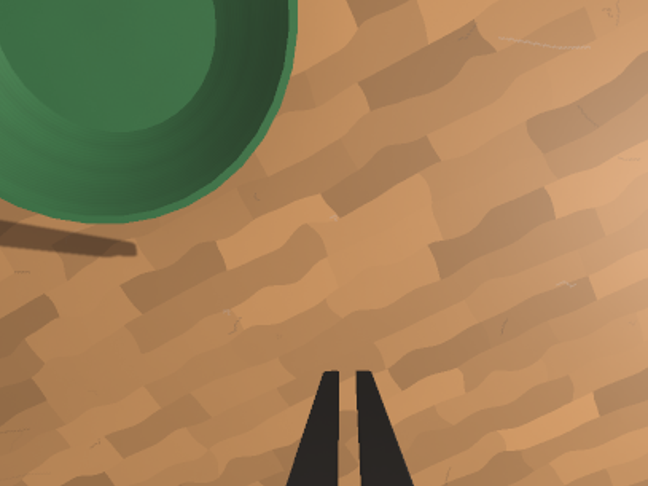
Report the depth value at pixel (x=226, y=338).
20.6 centimeters, roughly.
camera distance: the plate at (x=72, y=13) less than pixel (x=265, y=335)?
Yes.
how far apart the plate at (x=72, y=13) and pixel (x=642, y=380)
Estimated: 29.4 centimeters.
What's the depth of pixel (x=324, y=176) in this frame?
18.1 centimeters from the camera.
